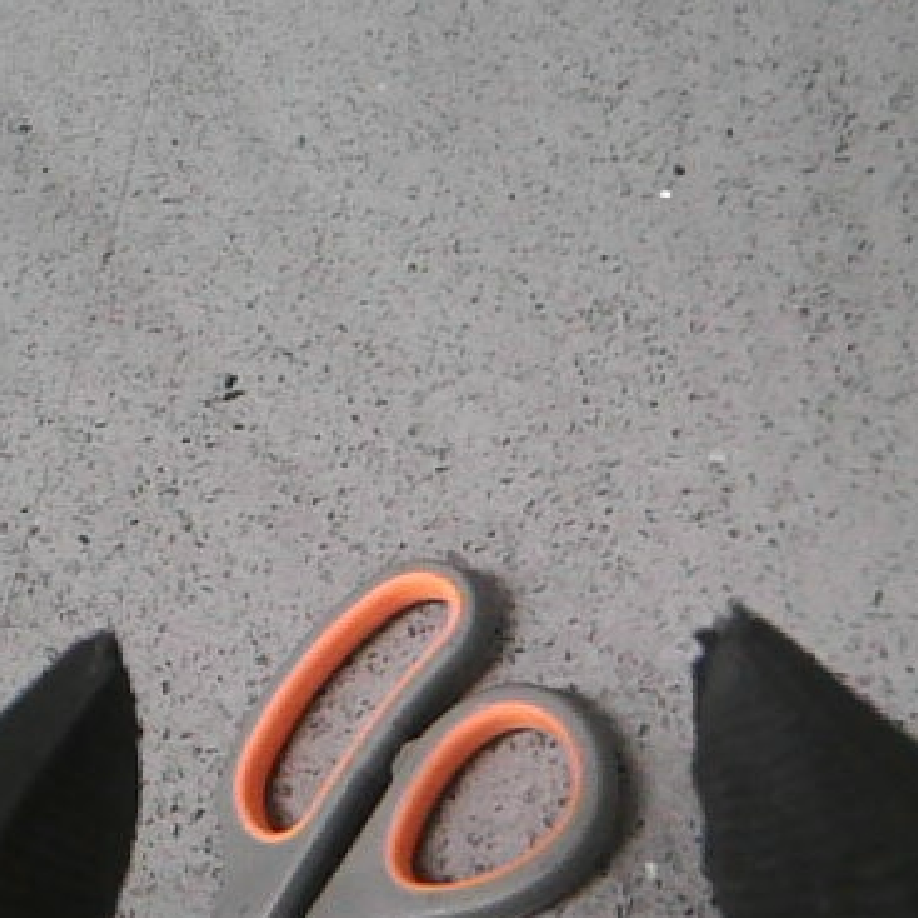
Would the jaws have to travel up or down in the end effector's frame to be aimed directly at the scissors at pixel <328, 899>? Move the gripper down.
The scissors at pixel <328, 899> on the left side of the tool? Yes
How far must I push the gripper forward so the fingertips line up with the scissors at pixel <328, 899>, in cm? Estimated 9 cm.
